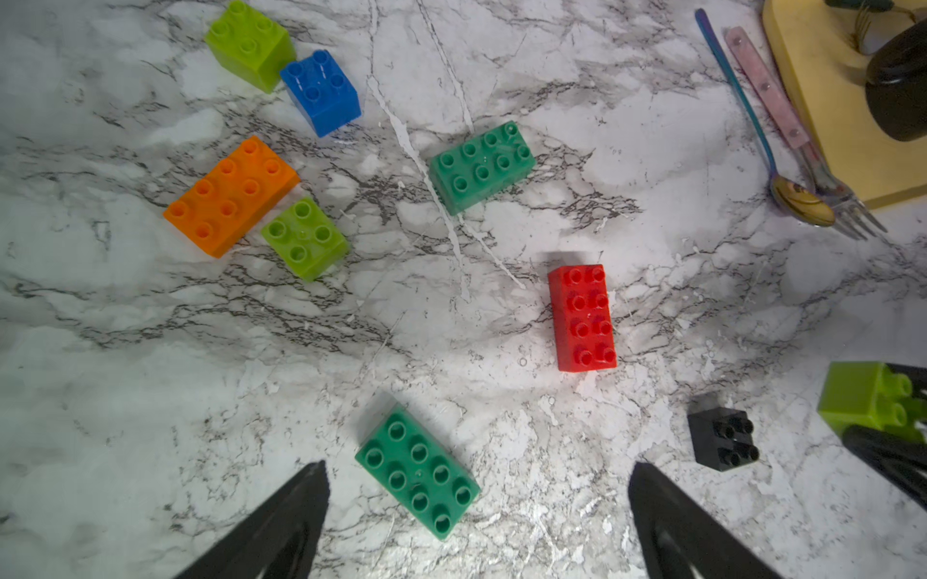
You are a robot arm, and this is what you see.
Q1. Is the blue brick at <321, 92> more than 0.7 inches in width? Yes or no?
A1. Yes

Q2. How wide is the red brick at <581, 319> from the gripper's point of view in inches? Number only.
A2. 1.4

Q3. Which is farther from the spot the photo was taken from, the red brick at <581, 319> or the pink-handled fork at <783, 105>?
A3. pink-handled fork

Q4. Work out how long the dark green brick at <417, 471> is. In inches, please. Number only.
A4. 2.5

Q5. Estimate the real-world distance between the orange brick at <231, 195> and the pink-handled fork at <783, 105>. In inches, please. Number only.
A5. 16.8

